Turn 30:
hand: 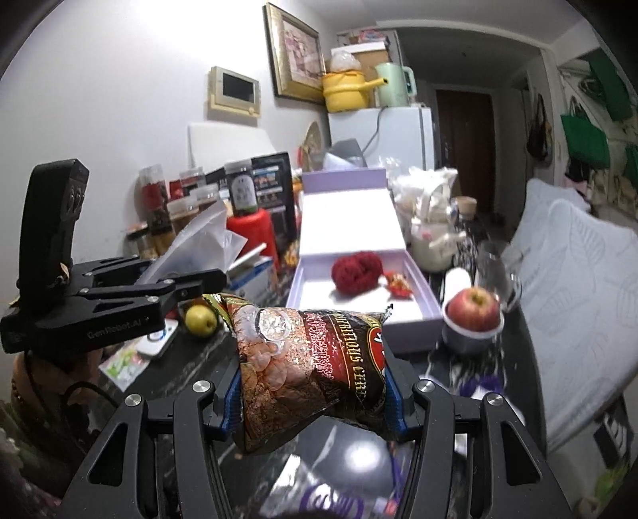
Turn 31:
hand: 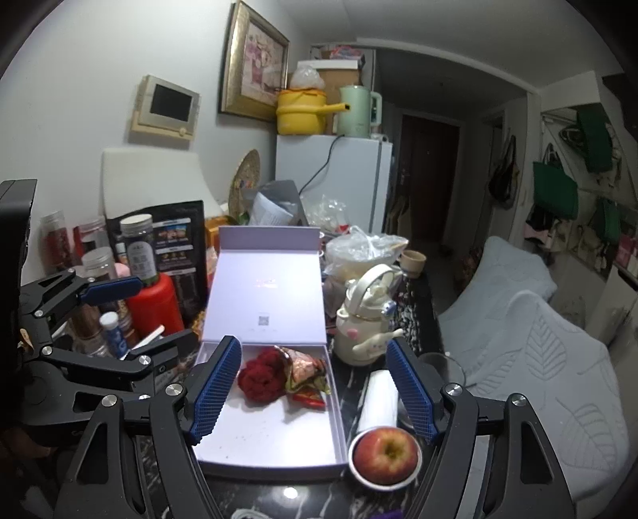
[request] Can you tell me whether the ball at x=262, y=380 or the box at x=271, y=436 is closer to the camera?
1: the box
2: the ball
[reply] 1
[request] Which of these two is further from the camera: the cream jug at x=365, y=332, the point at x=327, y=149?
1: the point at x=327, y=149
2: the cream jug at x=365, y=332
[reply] 1
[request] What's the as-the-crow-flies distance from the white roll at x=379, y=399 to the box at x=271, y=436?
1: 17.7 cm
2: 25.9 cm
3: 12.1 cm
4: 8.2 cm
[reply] 1
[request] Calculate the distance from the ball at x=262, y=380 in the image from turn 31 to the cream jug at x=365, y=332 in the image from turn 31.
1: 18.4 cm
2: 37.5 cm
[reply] 1
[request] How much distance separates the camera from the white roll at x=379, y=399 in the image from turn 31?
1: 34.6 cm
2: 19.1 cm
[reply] 1
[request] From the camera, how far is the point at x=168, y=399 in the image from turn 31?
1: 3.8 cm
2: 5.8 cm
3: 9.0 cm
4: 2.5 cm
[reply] 2
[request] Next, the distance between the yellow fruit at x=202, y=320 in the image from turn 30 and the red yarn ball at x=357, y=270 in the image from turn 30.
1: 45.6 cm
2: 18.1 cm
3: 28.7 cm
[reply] 3
